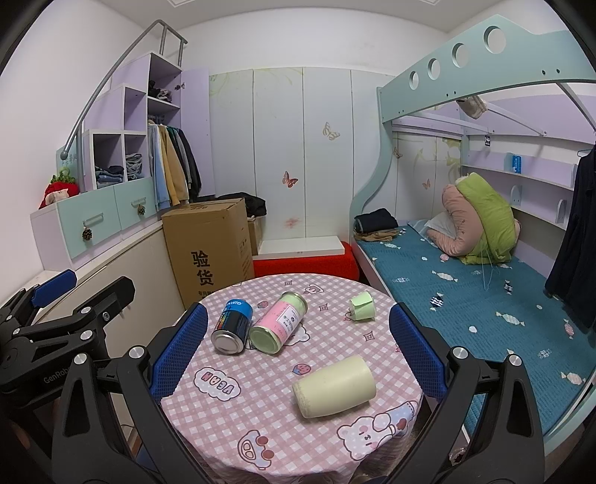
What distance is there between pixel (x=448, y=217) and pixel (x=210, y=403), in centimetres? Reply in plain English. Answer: The estimated distance from pixel (x=210, y=403) to pixel (x=448, y=217) is 176.1 centimetres.
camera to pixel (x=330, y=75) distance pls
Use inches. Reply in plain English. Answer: Pixel (x=330, y=75) has a depth from the camera of 59.8 inches.
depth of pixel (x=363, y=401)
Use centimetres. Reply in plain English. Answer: Along the camera's viewing axis, pixel (x=363, y=401) is 25.9 centimetres out.
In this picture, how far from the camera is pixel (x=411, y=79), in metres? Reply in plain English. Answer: The distance from the camera to pixel (x=411, y=79) is 1.015 metres.
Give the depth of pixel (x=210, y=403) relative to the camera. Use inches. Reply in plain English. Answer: Looking through the camera, pixel (x=210, y=403) is about 11.3 inches away.
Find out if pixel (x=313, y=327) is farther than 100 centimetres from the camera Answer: No.
